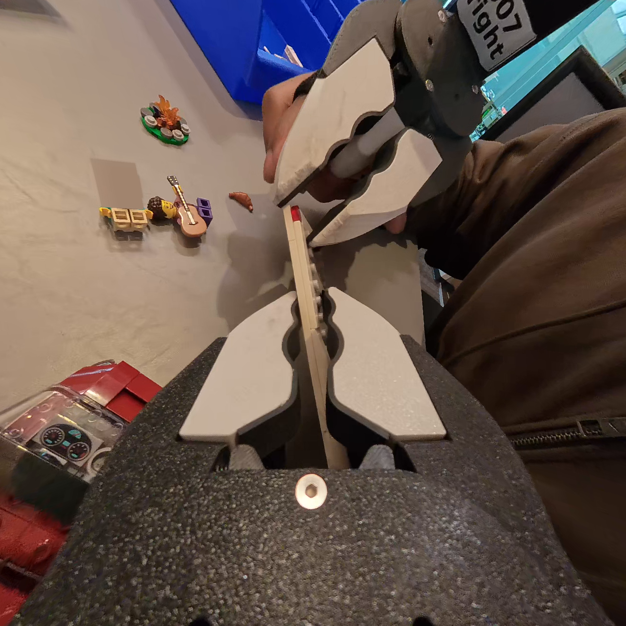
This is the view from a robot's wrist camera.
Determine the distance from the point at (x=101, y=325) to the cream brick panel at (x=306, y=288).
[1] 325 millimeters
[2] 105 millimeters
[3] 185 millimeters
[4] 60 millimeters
[2]
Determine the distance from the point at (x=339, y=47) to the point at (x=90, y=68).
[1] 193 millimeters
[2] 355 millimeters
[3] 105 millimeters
[1]
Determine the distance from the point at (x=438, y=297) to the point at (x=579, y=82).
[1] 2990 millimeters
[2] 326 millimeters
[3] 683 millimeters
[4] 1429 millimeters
[3]
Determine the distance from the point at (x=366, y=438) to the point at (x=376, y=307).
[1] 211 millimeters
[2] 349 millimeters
[1]
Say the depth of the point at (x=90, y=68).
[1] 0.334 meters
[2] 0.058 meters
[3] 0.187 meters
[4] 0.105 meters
[3]
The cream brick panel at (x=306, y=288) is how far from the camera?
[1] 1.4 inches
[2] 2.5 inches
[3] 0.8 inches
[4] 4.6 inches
[4]
